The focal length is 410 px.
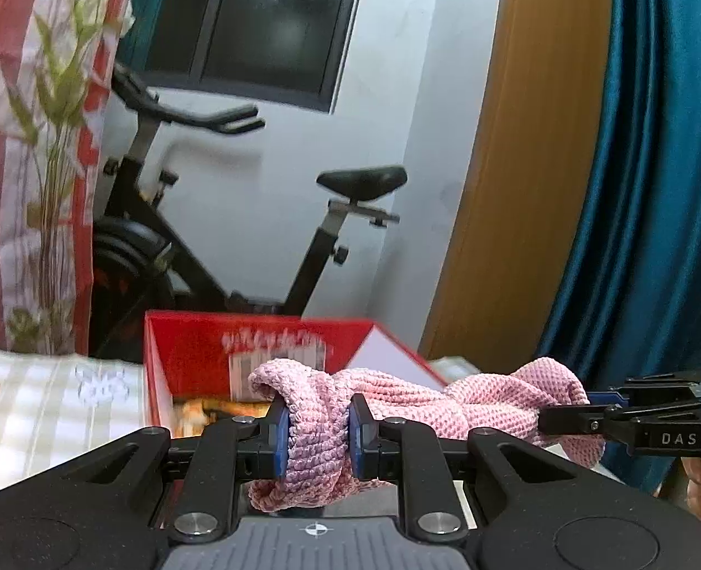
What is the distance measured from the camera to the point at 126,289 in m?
1.047

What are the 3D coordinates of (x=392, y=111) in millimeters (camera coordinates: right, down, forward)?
(152, -593, 1327)

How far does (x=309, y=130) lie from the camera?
1308 mm

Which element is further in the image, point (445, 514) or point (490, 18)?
point (490, 18)

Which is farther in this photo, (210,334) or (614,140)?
(614,140)

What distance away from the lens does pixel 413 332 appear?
44.22 inches

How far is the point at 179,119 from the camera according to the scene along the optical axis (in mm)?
787

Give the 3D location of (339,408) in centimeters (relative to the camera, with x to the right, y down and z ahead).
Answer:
(-0.4, 4.1, 13.5)

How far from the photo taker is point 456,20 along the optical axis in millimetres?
1044

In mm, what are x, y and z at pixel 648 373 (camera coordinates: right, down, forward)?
(605, 168, 660)

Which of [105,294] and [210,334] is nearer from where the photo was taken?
[210,334]

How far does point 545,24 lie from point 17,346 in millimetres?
1314

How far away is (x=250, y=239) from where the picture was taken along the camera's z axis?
1368 millimetres

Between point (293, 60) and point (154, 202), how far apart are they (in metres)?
0.748

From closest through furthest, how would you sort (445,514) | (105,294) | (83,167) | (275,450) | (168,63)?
(445,514)
(275,450)
(83,167)
(105,294)
(168,63)

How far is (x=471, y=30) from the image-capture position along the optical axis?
943 millimetres

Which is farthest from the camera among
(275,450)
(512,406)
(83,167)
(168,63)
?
(168,63)

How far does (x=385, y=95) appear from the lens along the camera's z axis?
4.284 feet

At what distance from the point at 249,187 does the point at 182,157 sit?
25.2 cm

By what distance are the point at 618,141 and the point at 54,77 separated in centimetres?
123.2

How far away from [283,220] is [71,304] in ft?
2.458

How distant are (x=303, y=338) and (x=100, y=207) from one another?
868 mm

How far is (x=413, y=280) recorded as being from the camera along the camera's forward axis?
1188mm
